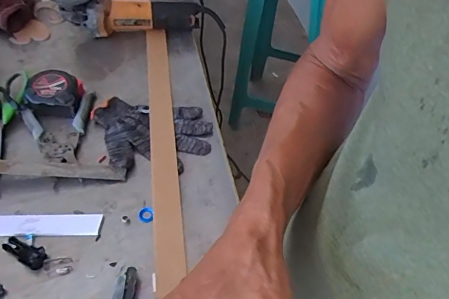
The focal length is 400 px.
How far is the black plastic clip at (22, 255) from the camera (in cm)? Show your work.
Edge pixels: (8, 239), (45, 264)
Actual size ~ 5.7 cm
Apparent size = sqrt((45 - 8)**2 + (264 - 239)**2) = 45 px
Depth = focal length * actual size / apparent size = 400 * 5.7 / 45 = 50.7 cm
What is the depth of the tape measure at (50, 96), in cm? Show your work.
Edge pixels: (24, 93), (84, 93)
Actual size ~ 10.1 cm
Apparent size = 84 - 24 = 60 px
Depth = focal length * actual size / apparent size = 400 * 10.1 / 60 = 67.3 cm
